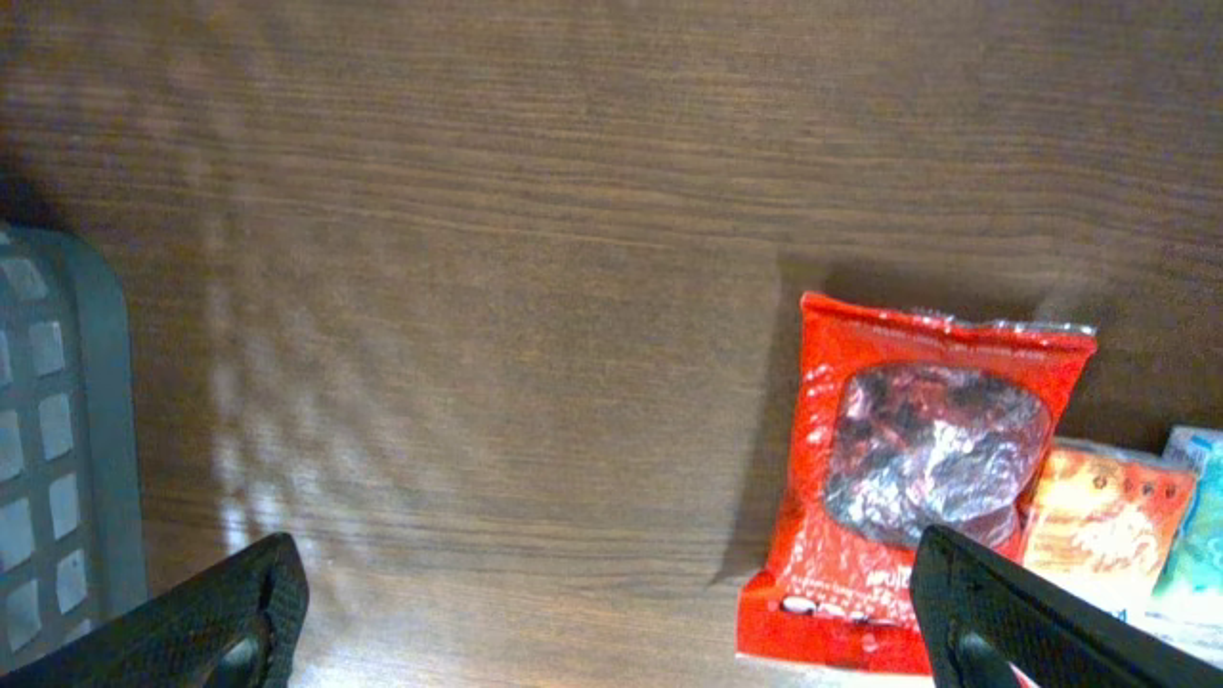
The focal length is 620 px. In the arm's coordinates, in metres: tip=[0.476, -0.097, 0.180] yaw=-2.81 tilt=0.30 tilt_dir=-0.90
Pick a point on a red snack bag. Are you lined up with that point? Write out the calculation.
Red snack bag: pixel (937, 392)
Going straight down, the gripper lands at: (655, 347)
Gap right in the picture ≈ 0.112 m
Gap up in the picture ≈ -0.010 m
Picture right, in the arm's axes = (cos(yaw), sin(yaw)) = (cos(-2.81), sin(-2.81)) = (-0.946, -0.326)
Picture up, in the arm's axes = (-sin(yaw), cos(yaw)) = (0.326, -0.946)
Move = gap right × picture right + gap up × picture up = 0.112 × (-0.946, -0.326) + (-0.010) × (0.326, -0.946) = (-0.109, -0.027) m
Goal = tip + move = (0.476, -0.097) + (-0.109, -0.027) = (0.367, -0.124) m
Length of the move = √((-0.109)² + (-0.027)²) = 0.112 m
Lined up (within 0.02 m)? 0.112 ≥ 0.02, so no
